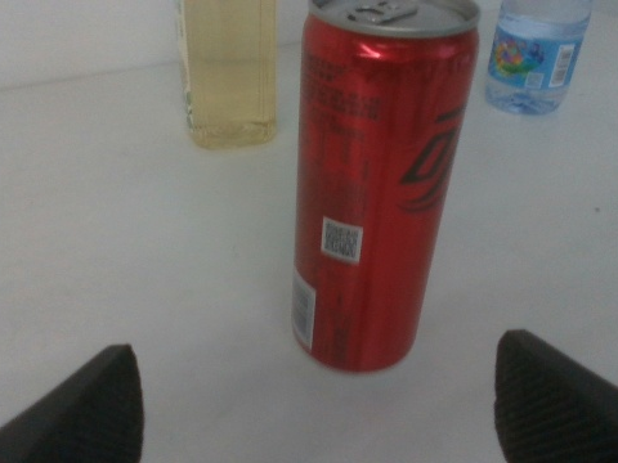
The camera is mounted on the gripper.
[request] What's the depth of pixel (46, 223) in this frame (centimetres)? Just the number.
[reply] 34.2
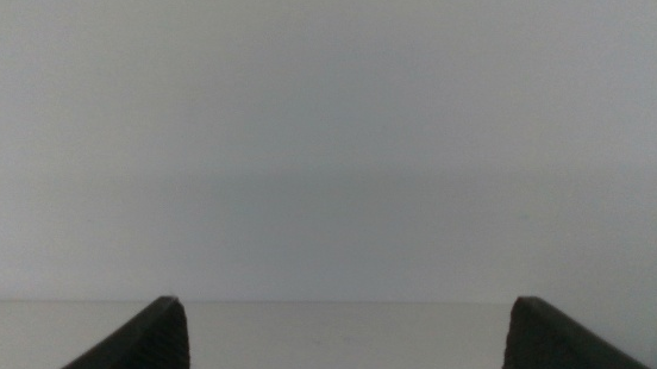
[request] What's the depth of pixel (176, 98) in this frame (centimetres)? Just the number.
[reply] 62.1
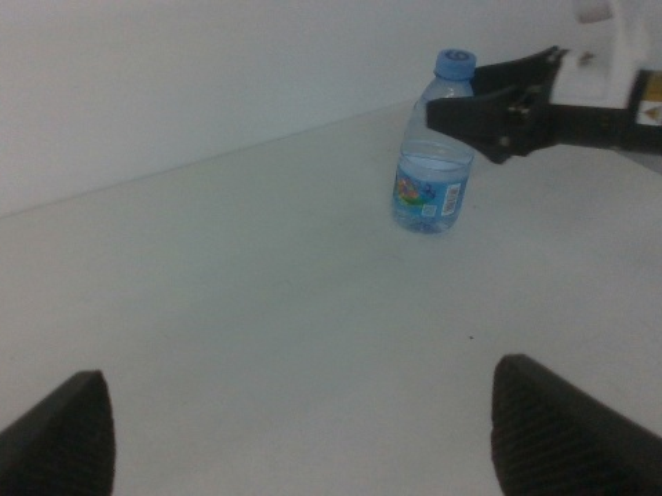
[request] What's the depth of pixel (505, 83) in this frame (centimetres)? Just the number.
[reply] 51.0
